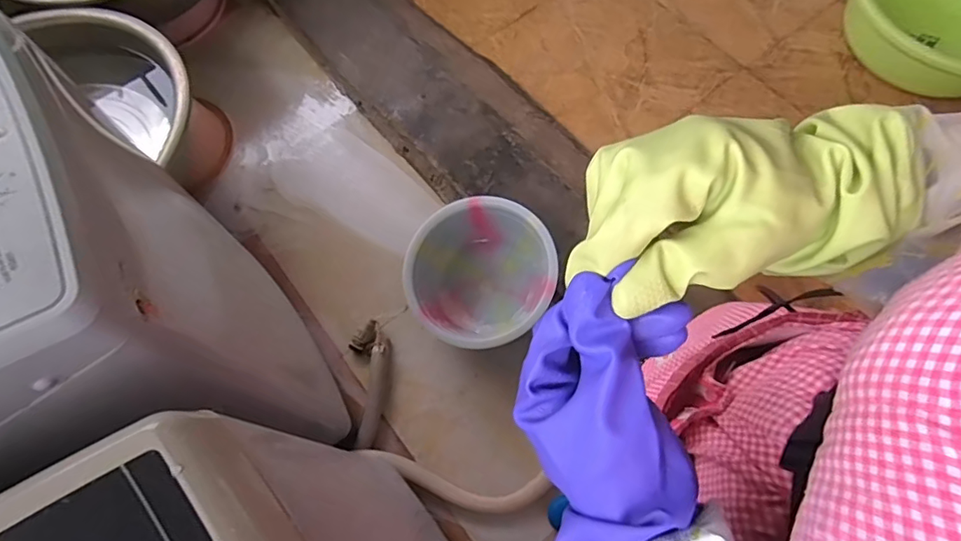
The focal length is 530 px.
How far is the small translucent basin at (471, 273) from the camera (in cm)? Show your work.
Edge pixels: (402, 271), (559, 271)
Real span ≈ 36.0 cm
Apparent span = 559 - 402 = 157 px
Depth = focal length · real span / apparent span = 530 · 36.0 / 157 = 121.5 cm
